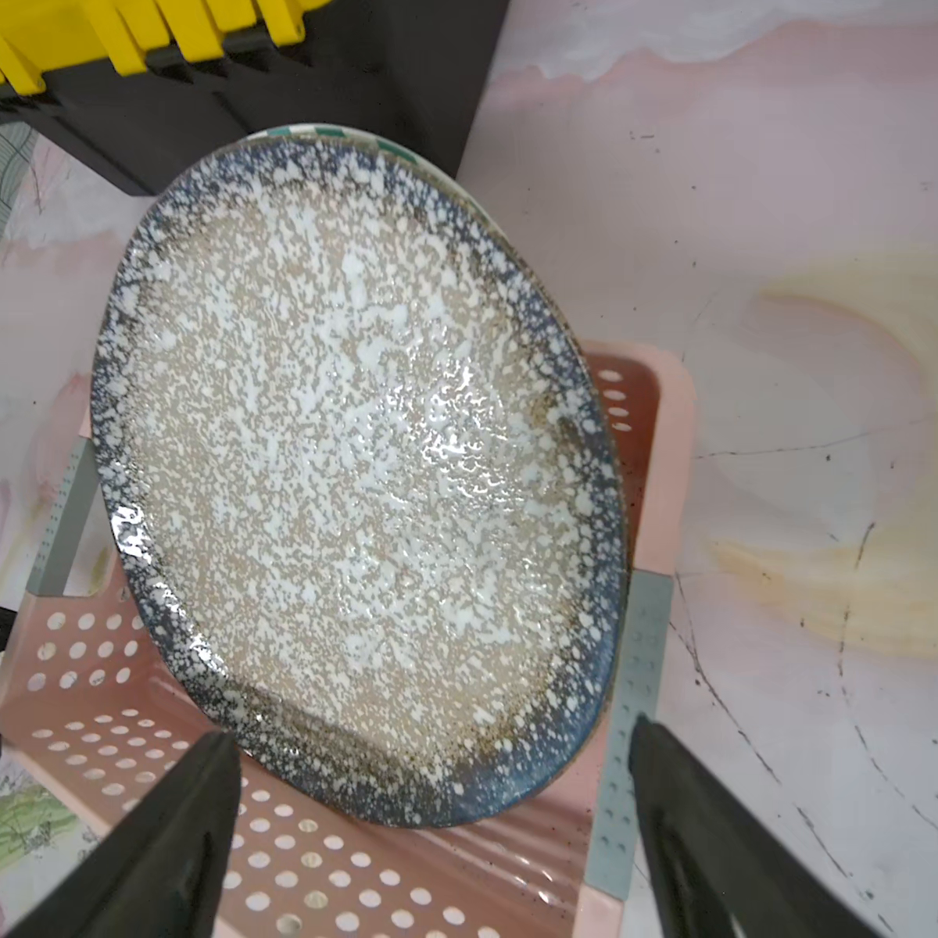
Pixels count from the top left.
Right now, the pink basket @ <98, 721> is 26.3 cm from the gripper tips.
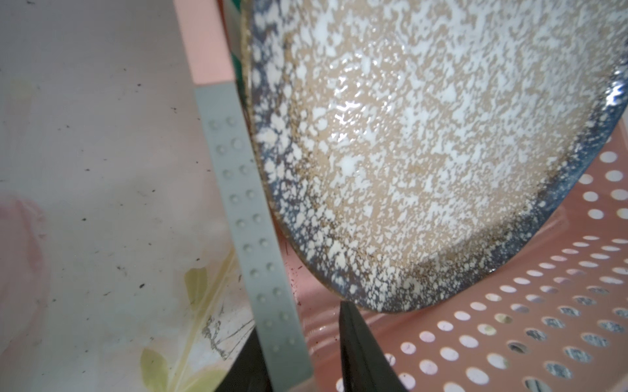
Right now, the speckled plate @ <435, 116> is 10.7 cm from the gripper tips.
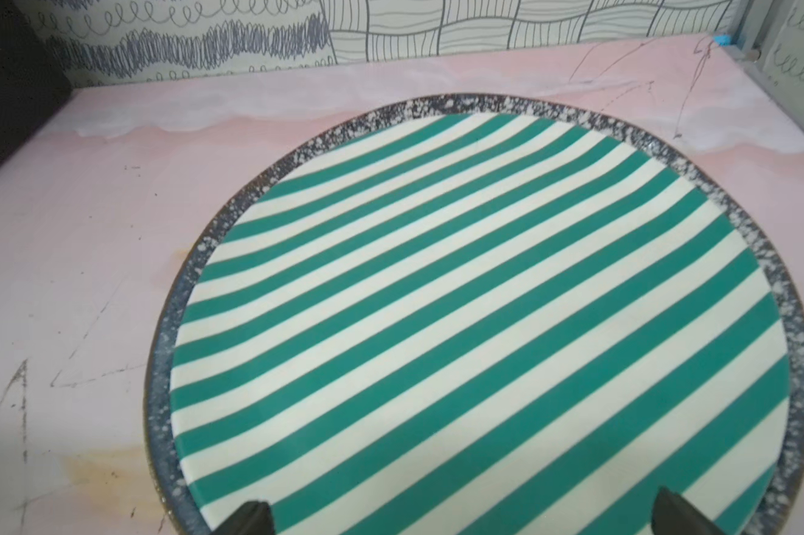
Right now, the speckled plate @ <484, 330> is 8.9 cm from the gripper tips.
